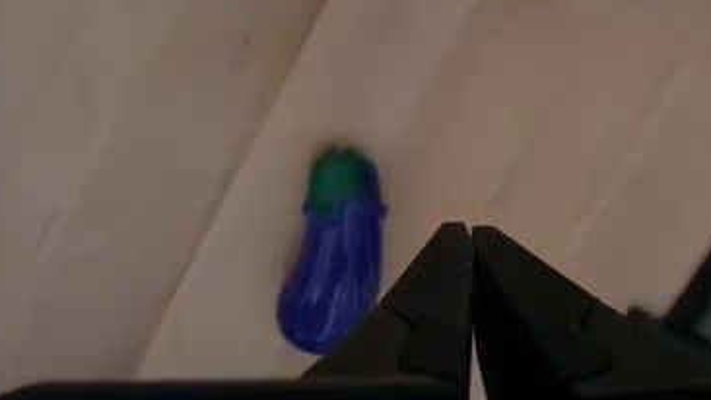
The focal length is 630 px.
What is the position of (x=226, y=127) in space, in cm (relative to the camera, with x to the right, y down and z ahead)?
(-4.6, -2.6, 23.0)

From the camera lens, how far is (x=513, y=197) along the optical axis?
0.247 meters

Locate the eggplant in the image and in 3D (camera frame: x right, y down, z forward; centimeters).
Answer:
(335, 268), at (-0.7, 2.4, 22.6)

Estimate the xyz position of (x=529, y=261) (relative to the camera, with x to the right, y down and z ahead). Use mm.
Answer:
(25, 9, 88)

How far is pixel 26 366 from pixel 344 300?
0.430ft

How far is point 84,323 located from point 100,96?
9.1 cm

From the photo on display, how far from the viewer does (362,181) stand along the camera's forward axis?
229 mm

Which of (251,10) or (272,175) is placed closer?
(251,10)

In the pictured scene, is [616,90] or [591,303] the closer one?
[591,303]

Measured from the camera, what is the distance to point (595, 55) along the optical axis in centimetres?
22.6

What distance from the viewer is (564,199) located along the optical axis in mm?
249

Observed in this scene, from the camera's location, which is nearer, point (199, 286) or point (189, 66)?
point (189, 66)

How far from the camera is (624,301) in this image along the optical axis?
0.270m

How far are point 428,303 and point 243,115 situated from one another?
0.544ft

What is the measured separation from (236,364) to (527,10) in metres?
0.181

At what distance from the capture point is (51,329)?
25.5cm

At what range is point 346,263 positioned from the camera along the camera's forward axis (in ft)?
0.743

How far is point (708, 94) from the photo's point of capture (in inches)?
9.28
